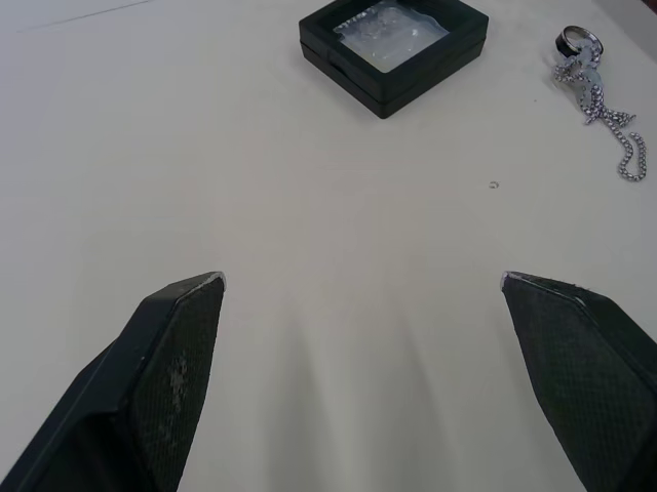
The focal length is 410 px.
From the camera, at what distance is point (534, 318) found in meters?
0.086

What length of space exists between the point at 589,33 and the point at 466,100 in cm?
7.0

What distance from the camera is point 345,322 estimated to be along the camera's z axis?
5.83 inches

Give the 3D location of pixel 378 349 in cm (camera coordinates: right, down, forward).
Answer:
(1.7, 3.6, 14.2)

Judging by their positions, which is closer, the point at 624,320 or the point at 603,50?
the point at 624,320

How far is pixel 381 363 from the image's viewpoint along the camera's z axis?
14.0cm

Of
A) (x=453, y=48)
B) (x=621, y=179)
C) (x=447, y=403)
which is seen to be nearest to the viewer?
(x=447, y=403)

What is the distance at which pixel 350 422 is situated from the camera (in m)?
0.132

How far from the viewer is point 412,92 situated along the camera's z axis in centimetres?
19.2

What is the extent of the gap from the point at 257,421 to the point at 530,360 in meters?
0.089

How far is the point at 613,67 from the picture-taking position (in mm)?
192

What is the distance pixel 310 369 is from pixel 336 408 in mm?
16

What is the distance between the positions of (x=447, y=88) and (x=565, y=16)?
8.2cm

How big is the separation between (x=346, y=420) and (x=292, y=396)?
2.0 centimetres

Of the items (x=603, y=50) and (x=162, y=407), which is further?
(x=603, y=50)

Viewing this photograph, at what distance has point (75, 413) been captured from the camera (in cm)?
5.5

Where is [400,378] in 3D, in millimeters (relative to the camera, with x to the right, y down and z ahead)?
(24, 45, 136)

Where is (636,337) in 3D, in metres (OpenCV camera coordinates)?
(0.050, 0.015, 0.064)

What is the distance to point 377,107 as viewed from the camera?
7.48 inches

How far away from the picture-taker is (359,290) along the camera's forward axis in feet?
0.503

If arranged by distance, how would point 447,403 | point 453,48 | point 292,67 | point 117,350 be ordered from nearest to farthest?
point 117,350
point 447,403
point 453,48
point 292,67

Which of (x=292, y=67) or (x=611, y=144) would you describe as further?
(x=292, y=67)

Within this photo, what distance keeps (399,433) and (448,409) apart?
0.68 inches
